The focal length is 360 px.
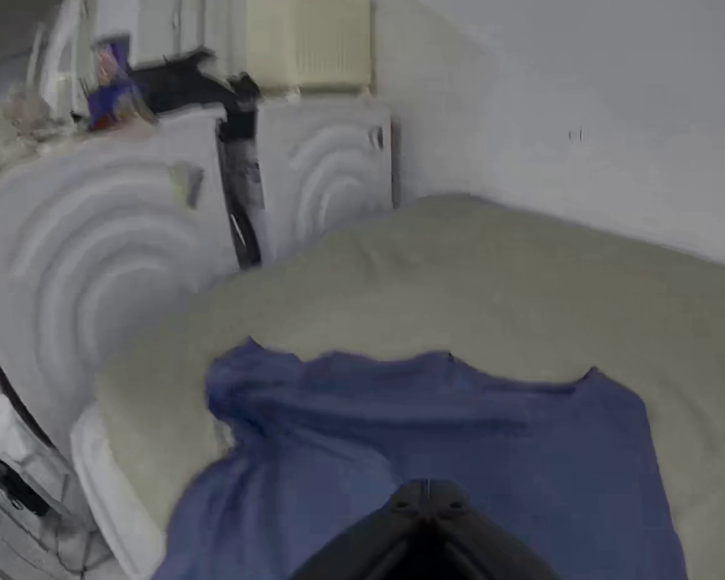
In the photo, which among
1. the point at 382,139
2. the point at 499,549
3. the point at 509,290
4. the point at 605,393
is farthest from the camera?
the point at 382,139

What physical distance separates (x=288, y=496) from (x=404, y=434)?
120mm

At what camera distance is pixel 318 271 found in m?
0.644

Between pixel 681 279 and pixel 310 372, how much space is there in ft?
2.540

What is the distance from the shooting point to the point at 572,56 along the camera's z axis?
0.792 m

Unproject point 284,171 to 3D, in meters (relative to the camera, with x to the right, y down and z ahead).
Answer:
(-0.194, -0.286, 0.834)

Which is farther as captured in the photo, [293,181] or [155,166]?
[293,181]

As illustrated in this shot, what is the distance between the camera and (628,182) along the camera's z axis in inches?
32.42

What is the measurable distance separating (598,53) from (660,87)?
0.670ft

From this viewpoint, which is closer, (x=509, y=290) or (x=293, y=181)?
(x=509, y=290)

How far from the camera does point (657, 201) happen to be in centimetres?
77.9

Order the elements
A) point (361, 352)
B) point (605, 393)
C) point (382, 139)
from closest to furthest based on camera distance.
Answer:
point (605, 393), point (361, 352), point (382, 139)

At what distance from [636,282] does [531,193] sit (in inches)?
22.52

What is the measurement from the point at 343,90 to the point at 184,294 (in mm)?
814

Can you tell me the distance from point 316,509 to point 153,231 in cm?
58.7

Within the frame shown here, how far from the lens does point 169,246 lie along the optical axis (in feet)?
2.120

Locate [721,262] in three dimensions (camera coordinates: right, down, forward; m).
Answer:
(1.040, -0.125, 0.683)

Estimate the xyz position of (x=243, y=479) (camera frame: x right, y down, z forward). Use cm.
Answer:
(-11.1, 16.0, 27.7)

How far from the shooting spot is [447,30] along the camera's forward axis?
99.3cm

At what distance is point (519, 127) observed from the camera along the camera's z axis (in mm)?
986

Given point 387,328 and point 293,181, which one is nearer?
point 387,328

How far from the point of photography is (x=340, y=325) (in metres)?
0.482

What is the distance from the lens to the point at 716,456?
20.3 cm
